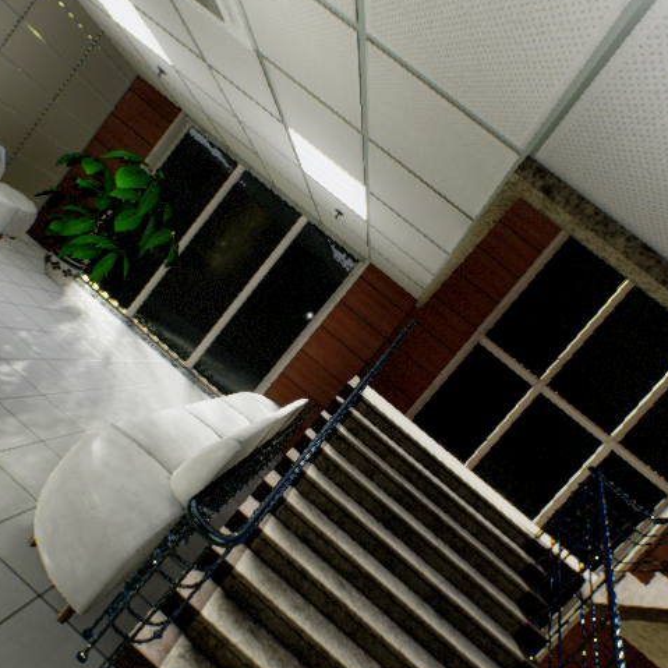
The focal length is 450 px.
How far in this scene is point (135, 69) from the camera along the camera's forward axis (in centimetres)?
745

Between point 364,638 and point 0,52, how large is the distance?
7.71 m

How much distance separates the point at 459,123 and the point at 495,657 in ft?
12.6

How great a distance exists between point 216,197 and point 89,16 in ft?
9.19

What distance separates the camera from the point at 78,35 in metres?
6.54

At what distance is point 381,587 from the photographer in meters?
3.19

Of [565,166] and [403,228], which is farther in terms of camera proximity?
[403,228]

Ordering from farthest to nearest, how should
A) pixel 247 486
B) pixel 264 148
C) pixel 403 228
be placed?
pixel 264 148
pixel 247 486
pixel 403 228

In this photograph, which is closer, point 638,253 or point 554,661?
point 638,253

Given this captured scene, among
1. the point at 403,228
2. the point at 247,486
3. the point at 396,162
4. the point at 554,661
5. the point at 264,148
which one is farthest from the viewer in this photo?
the point at 554,661

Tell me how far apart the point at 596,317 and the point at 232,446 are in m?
6.35

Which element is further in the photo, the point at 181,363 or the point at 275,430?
the point at 181,363

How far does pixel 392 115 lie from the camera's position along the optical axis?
2755mm

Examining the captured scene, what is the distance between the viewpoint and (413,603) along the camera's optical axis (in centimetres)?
327

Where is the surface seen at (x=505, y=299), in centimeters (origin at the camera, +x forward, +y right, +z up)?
(702, 264, 51)

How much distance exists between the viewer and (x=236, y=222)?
768 cm

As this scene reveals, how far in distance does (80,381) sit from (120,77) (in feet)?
18.2

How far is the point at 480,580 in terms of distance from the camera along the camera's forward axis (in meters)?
3.74

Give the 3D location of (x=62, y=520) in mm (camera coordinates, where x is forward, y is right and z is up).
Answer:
(2282, -1458, -1005)

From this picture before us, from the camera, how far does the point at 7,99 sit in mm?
6248

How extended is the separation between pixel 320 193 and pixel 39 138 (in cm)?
467

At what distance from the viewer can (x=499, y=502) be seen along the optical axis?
5428 millimetres

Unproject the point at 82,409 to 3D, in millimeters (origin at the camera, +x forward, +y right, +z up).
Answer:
(4149, -2393, -728)
